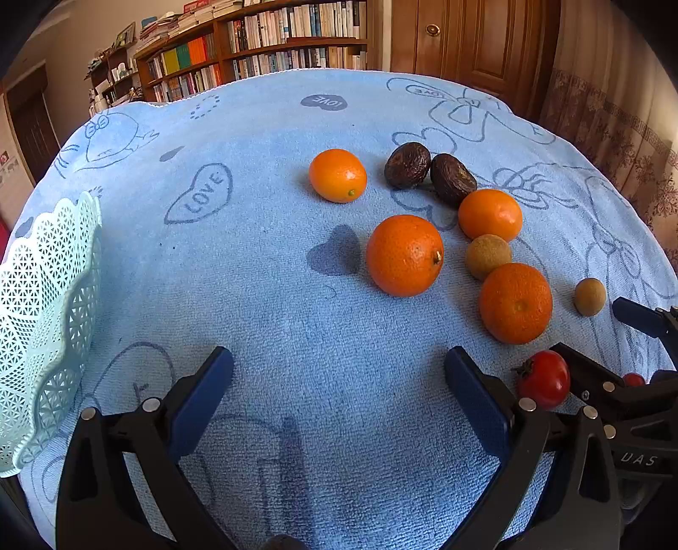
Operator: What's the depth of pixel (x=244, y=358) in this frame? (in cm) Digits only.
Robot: 11.0
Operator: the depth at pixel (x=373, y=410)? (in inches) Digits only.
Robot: 3.8
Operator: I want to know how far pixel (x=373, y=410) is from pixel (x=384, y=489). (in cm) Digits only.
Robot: 3.5
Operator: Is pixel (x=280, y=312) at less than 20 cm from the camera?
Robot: yes
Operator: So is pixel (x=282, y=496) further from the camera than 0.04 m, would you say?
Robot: yes
